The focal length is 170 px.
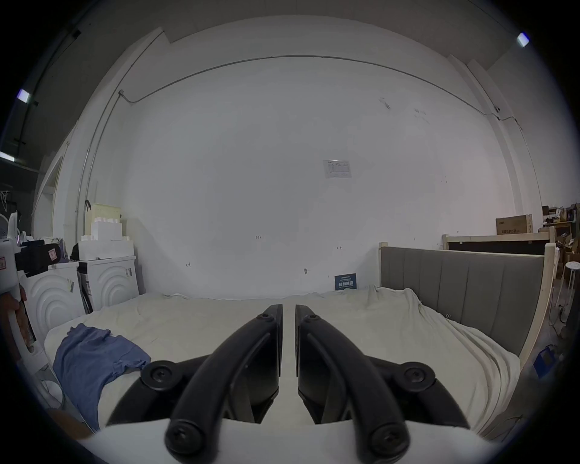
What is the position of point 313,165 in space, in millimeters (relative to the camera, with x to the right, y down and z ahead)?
(187, -534, 1307)

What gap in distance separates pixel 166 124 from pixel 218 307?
199.9cm

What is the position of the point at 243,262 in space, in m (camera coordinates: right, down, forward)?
(-0.355, 0.237, 1.271)

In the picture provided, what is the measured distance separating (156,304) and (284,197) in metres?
1.252

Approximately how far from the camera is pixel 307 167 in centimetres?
130.6

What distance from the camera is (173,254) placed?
1.279 meters

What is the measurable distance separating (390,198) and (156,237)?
2142 mm

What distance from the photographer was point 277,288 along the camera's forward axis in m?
1.258

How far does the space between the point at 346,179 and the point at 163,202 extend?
5.373ft

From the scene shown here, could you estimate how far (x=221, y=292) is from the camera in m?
1.257

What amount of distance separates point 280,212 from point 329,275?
24.01 inches

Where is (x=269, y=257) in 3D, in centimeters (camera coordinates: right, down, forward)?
(-15.9, 19.0, 127.2)

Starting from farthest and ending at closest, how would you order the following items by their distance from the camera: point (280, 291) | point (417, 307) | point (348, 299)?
point (280, 291) > point (348, 299) > point (417, 307)

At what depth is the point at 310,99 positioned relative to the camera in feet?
4.408

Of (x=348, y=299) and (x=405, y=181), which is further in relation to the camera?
(x=405, y=181)

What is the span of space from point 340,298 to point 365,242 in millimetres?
513

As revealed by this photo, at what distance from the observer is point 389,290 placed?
2.963ft

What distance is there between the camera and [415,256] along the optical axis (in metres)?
0.749

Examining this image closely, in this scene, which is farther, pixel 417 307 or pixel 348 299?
pixel 348 299

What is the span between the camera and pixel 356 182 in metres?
1.298

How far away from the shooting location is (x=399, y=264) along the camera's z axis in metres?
0.903

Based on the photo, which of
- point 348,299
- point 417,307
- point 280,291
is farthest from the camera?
point 280,291
